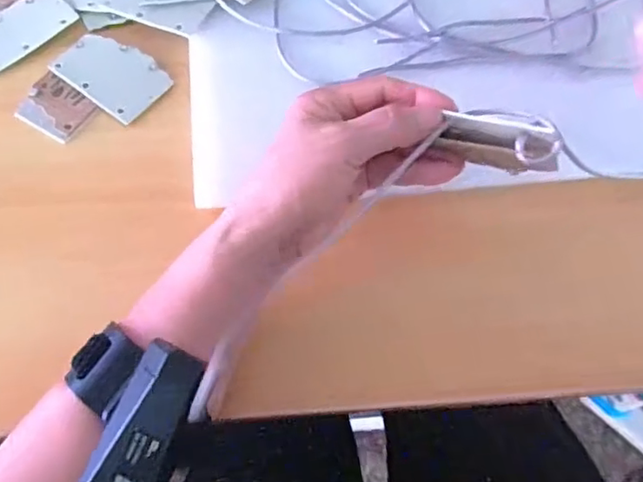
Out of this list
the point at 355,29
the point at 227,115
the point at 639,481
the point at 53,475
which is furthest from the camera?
the point at 639,481

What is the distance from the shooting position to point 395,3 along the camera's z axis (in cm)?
44.3

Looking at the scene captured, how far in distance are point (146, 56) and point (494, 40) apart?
0.843 feet

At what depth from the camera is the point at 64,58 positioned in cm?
40.7

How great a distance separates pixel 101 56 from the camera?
0.41 m

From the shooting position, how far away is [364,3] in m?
0.44

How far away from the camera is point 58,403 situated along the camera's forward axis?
278mm

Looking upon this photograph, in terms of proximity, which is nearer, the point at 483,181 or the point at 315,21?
the point at 483,181

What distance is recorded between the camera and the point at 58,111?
39.4cm

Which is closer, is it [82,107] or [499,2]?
[82,107]

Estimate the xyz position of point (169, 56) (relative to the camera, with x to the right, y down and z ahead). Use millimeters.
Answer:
(-116, -140, 413)

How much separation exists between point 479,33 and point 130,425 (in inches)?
14.12

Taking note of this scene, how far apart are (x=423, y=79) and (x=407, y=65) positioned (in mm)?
16

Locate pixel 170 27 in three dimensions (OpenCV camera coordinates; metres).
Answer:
(-0.117, -0.165, 0.418)

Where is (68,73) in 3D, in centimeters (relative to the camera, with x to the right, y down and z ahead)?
(-19.2, -12.7, 40.1)

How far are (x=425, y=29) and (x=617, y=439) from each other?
0.86m

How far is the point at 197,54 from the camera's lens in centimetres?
40.9

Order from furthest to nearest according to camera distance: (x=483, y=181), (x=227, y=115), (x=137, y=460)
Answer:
(x=227, y=115) → (x=483, y=181) → (x=137, y=460)

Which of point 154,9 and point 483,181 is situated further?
point 154,9

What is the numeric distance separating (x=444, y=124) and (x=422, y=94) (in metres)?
0.02

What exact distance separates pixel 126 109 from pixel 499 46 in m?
0.27

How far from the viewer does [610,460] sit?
103.6 cm

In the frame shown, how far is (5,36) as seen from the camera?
0.42 metres
